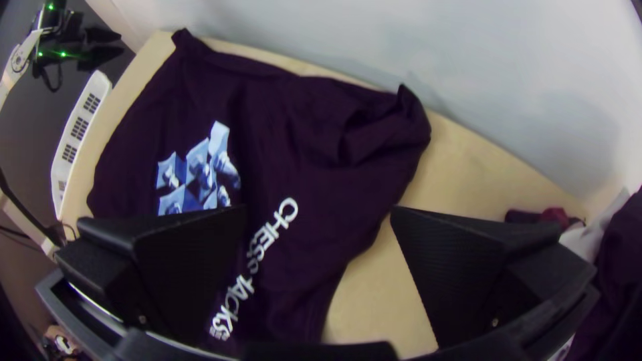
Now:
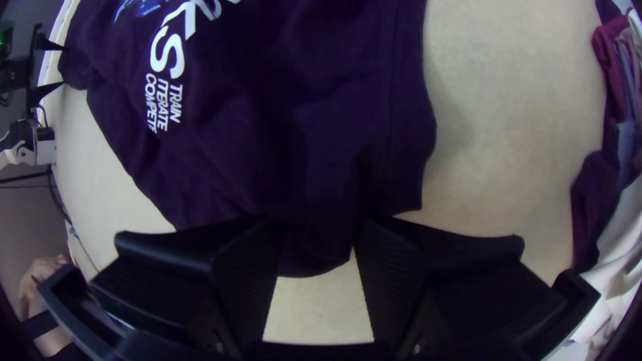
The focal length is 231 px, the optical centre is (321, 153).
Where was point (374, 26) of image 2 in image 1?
[302, 317]
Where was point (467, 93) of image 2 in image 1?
[345, 335]
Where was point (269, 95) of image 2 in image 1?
[263, 336]
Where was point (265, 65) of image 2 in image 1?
[261, 326]
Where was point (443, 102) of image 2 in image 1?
[333, 339]
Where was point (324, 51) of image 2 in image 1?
[283, 324]
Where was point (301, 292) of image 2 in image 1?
out of view
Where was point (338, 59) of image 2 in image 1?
[288, 328]
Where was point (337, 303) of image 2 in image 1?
out of view
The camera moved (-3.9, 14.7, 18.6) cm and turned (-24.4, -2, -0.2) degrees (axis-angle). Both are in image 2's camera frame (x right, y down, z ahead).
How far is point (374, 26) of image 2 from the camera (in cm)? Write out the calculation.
Match in image 1: (302, 317)
Lens distortion: too large to triangulate
Estimated depth ≈ 9.7 cm
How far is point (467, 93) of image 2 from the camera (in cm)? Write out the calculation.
Match in image 1: (345, 335)
Lens distortion: too large to triangulate
Estimated depth ≈ 10.0 cm
